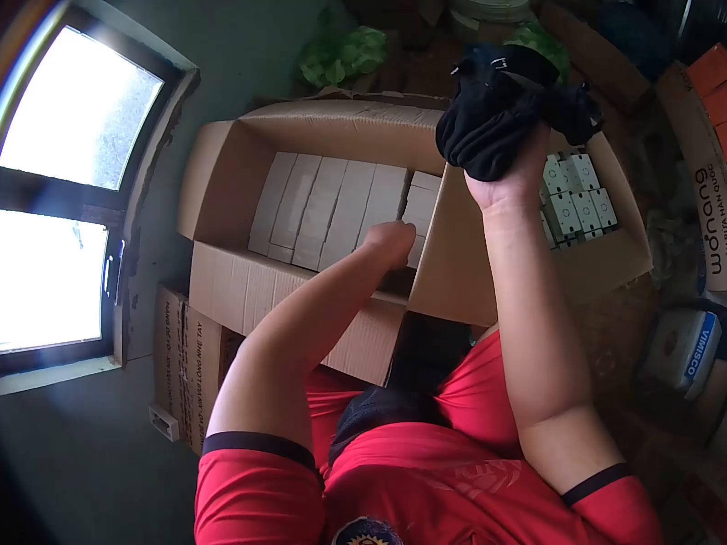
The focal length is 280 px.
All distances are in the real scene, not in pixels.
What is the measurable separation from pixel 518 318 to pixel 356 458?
0.965 feet

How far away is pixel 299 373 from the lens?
0.926 feet

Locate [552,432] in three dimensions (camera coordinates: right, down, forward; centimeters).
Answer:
(19.6, 17.2, 20.9)

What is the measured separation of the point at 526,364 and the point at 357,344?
0.27 m

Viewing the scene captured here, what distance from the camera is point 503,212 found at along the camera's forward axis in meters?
0.24

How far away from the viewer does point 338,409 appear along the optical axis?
0.53 m

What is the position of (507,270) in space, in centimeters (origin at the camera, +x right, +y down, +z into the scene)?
(13.8, -0.2, 24.4)

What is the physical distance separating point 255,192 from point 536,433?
77.7 cm

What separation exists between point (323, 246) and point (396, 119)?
1.098 feet

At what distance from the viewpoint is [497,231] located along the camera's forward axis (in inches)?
9.74

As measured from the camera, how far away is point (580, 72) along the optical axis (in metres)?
0.78

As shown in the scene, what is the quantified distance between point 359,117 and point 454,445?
1.757 ft

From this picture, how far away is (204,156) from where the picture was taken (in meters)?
0.55

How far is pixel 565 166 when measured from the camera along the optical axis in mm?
584

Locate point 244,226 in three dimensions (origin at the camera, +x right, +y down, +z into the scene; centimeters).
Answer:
(-31.7, -12.2, 68.4)

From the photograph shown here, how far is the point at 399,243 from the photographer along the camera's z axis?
0.48m

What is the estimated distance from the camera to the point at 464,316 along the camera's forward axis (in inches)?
15.41

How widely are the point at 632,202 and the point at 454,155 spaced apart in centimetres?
58.0
